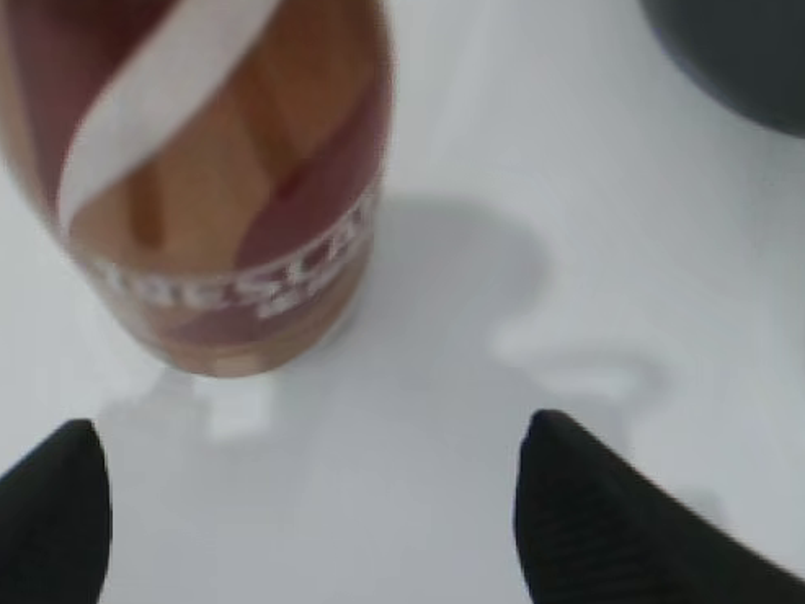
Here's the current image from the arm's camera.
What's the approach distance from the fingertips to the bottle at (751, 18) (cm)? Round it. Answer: 8 centimetres.
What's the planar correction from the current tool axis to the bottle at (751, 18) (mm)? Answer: It's 94 millimetres to the right and 59 millimetres up.
